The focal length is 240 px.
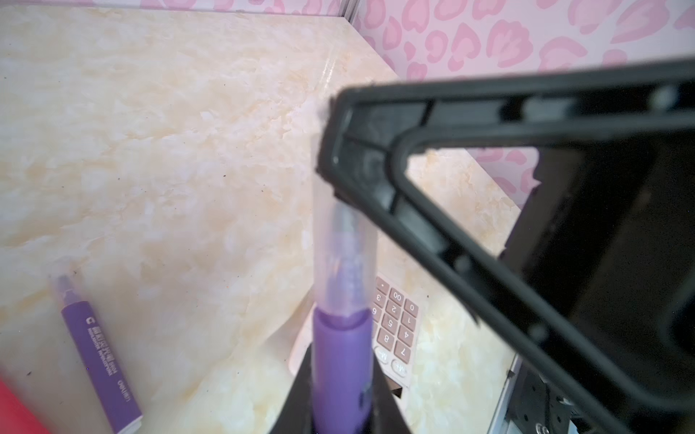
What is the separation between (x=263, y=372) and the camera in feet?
0.713

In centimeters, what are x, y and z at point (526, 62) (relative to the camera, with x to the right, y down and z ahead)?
(36.6, -27.9, 47.1)

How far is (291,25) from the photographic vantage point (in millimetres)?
513

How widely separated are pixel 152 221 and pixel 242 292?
0.110 m

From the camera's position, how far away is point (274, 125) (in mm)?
362

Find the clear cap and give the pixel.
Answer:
(343,240)

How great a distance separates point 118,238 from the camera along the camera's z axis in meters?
0.224

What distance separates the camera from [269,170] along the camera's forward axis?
32.1 cm

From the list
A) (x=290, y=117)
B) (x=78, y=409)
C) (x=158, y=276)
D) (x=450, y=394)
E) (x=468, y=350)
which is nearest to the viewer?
(x=78, y=409)

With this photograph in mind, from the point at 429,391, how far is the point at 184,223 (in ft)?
1.022

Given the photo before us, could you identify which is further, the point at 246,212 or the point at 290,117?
the point at 290,117

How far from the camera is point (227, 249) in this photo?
0.255 m

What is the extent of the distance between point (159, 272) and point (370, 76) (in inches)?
20.35

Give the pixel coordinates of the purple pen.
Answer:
(340, 353)

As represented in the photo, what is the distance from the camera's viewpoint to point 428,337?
0.296 m

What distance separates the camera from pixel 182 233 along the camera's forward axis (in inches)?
9.69

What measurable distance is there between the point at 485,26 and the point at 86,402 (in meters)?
0.750

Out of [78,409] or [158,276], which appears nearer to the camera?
[78,409]

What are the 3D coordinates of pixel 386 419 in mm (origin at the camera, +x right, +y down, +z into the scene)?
(12, 46, 59)
